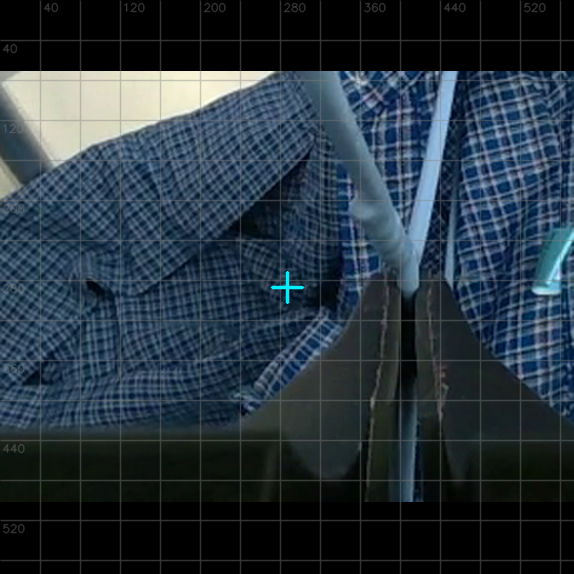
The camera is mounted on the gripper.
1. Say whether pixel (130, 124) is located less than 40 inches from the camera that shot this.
yes
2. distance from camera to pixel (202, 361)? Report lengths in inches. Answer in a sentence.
The distance from the camera to pixel (202, 361) is 18.2 inches.
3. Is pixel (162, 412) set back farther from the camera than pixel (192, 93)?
no
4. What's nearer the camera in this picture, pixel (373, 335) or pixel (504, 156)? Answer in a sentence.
In the depth comparison of pixel (373, 335) and pixel (504, 156), the closer one is pixel (373, 335).
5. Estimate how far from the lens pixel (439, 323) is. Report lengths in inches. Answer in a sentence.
Along the camera's viewing axis, pixel (439, 323) is 4.6 inches out.
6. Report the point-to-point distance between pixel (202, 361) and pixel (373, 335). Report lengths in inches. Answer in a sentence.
The Euclidean distance from pixel (202, 361) to pixel (373, 335) measures 13.8 inches.
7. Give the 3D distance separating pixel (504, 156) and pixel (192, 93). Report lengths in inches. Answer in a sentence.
Going straight from pixel (504, 156) to pixel (192, 93) covers 18.8 inches.
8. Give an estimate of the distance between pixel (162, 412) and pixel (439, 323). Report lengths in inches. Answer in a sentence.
Between pixel (162, 412) and pixel (439, 323), the distance is 14.0 inches.
